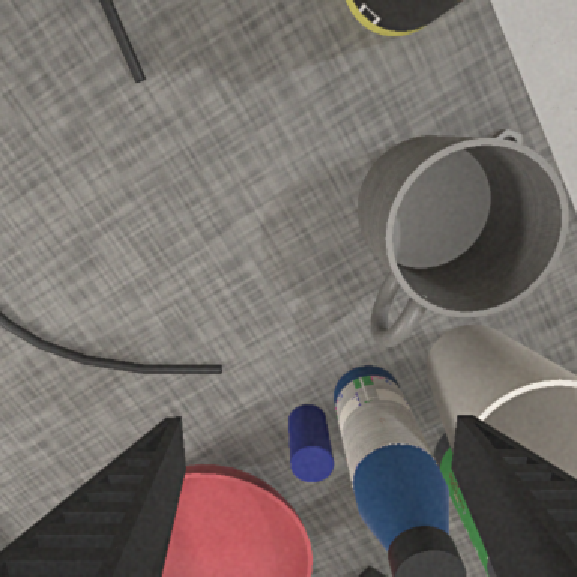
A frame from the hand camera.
**Question:** In which direction and by how much should the end effector translate sideways to align with the mug at [460, 227]?
(A) right 0.100 m
(B) left 0.100 m
**Answer:** A

**Question:** What's the approach-axis offset to the bottle at [395, 475] from the fingertips?
(A) 0.116 m
(B) 0.077 m
**Answer:** B

**Question:** For this frame, decide whether the end effector is aligned with the bottle at [395, 475] to within 0.03 m.
(A) Yes
(B) No
**Answer:** B

**Question:** Should the end effector go left or right so it's aligned with the cup at [532, 418]?
(A) left
(B) right
**Answer:** B

**Question:** How far must I translate sideways so my jaws align with the bowl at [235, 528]?
(A) left 0.044 m
(B) right 0.044 m
**Answer:** A

**Question:** Point [284, 89] or the cylinder — which is the hand nearer to?
(A) the cylinder
(B) point [284, 89]
**Answer:** A

**Question:** Give me the in-plane correction for aiming the gripper at point [108, 74].
(A) left 0.109 m and up 0.114 m
(B) left 0.109 m and down 0.114 m
(C) right 0.109 m and up 0.114 m
(D) right 0.109 m and down 0.114 m
**Answer:** A

**Question:** In the eye-in-hand camera, how far vertically is the mug at [460, 227] from the gripper's approach line?
(A) up 0.026 m
(B) down 0.026 m
**Answer:** A

